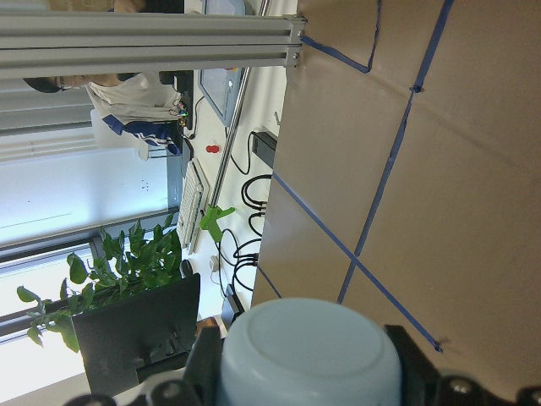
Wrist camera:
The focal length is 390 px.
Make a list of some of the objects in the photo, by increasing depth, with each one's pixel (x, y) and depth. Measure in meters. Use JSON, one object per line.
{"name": "aluminum profile beam", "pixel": [32, 44], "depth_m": 0.395}
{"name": "black power adapter", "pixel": [264, 145], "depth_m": 0.821}
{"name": "black cable", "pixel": [257, 205], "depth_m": 0.864}
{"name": "black computer monitor", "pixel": [221, 87], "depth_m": 0.944}
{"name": "black computer monitor", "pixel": [125, 342], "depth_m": 1.020}
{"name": "black power adapter", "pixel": [232, 308], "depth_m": 1.188}
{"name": "white keyboard", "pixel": [195, 188], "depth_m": 1.256}

